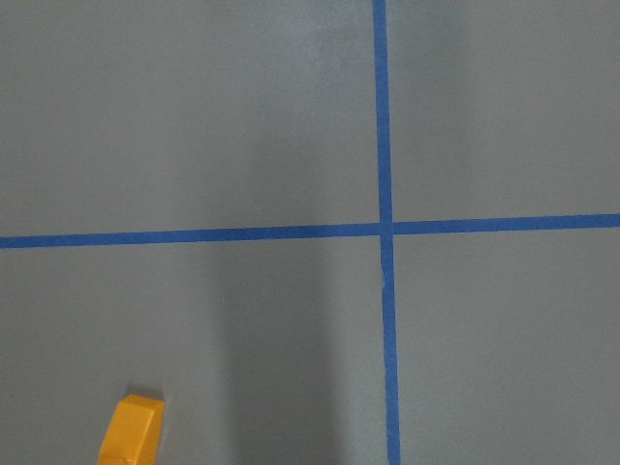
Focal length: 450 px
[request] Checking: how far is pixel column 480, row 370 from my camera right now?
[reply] 34.2 centimetres
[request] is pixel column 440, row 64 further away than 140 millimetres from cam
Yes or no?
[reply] yes
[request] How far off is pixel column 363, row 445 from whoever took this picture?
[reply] 35.2 centimetres
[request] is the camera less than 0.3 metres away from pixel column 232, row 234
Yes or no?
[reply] no
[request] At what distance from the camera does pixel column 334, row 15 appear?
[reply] 35.7 centimetres
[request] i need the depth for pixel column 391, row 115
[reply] 35.1 centimetres
